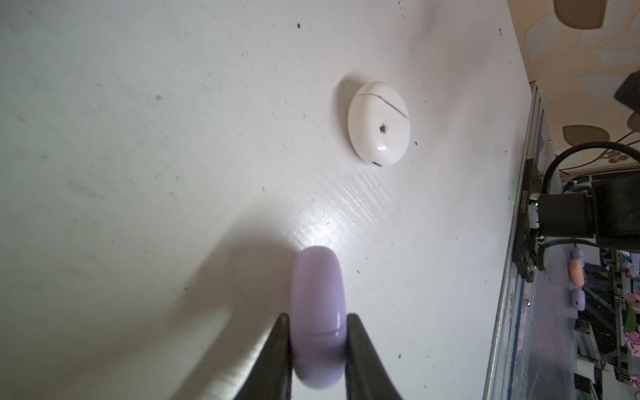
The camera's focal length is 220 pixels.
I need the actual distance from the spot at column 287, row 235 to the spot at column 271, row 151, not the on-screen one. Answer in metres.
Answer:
0.039
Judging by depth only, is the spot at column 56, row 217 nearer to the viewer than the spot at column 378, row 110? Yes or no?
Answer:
Yes
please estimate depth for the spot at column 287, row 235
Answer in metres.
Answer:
0.112
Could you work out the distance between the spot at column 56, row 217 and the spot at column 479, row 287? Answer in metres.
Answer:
0.331
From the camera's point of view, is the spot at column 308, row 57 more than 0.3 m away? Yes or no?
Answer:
No
